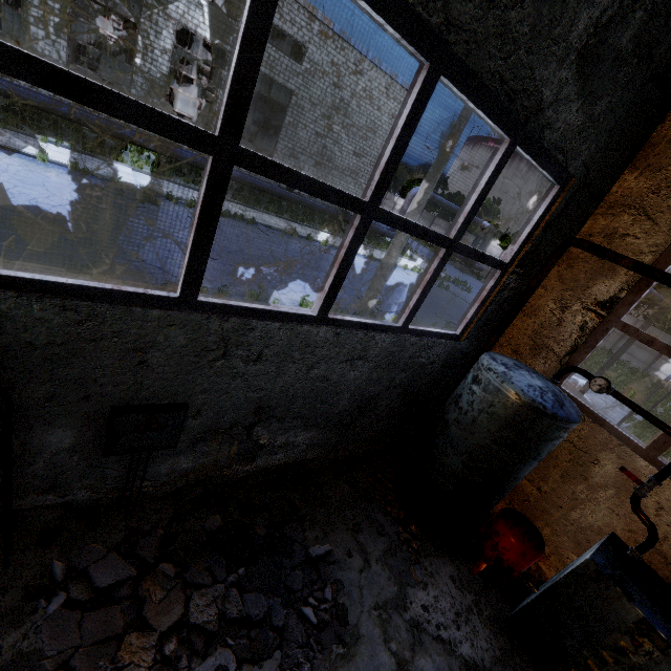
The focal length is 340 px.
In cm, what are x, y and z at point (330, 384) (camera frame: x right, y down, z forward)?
(-6, 61, 420)

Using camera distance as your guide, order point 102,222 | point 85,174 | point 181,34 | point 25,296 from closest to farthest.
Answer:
point 25,296, point 102,222, point 85,174, point 181,34

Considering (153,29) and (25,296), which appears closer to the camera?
(25,296)

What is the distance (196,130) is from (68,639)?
404 cm

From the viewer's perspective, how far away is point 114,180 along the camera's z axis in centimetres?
1320

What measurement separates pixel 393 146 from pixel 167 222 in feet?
37.6

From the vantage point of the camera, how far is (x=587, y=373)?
439 centimetres

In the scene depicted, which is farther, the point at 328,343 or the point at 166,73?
the point at 166,73

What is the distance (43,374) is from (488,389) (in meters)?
4.56

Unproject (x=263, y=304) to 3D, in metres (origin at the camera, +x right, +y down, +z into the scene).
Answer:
(-0.67, -0.29, 3.15)

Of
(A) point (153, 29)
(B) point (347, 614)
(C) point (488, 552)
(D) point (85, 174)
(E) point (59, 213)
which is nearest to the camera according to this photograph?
(B) point (347, 614)

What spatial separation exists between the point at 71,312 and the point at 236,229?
44.4 ft

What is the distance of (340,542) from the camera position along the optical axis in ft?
14.6

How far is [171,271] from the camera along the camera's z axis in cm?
903

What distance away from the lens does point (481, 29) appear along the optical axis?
2500 mm

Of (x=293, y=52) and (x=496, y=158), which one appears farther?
(x=293, y=52)

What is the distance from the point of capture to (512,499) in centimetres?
539

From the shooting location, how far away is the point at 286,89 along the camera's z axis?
23.5 metres

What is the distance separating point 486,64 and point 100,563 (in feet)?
18.4

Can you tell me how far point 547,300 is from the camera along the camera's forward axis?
5188 mm

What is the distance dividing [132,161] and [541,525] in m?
20.0

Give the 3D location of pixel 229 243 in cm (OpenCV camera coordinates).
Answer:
(-405, -349, 1278)

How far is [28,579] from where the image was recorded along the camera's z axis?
2951 mm
